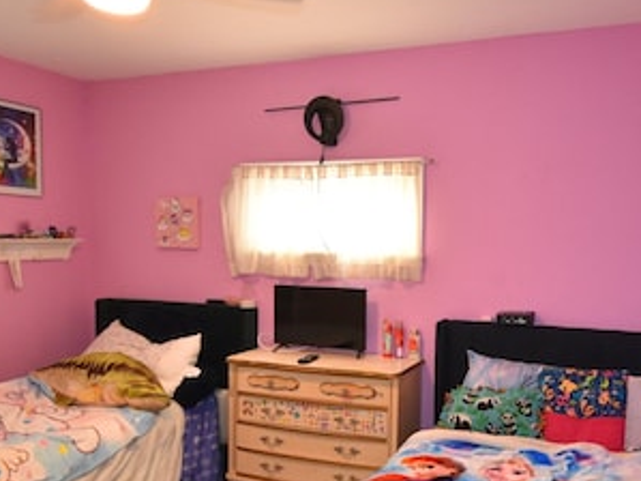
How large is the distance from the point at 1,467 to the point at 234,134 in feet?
7.36

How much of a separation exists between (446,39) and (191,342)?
2.22 m

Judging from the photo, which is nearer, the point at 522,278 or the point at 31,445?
the point at 31,445

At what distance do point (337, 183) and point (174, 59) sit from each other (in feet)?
4.12

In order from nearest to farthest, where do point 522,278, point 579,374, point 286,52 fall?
1. point 579,374
2. point 522,278
3. point 286,52

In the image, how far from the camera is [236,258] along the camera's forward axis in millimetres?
3759

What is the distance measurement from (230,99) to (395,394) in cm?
213

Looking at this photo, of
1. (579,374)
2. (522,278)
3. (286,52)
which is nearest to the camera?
(579,374)

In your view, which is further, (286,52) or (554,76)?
(286,52)

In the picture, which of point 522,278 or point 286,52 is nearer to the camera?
point 522,278

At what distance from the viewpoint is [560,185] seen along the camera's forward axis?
288cm

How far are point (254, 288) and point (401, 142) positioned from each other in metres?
1.32

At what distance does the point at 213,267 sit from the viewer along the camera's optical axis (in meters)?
3.92

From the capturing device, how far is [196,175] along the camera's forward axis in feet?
13.1

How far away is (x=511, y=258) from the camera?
300 cm

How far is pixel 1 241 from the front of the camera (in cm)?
375

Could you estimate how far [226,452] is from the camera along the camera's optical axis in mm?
3523

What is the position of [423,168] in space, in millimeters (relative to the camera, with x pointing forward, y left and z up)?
(3185, -588, 385)

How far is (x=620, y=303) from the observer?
2.72m

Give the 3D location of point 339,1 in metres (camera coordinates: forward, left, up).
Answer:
(2.71, -0.11, 1.05)

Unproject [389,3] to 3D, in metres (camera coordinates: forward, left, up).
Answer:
(2.70, -0.33, 1.05)

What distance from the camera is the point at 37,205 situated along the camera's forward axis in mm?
4059

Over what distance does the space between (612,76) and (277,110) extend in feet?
6.28
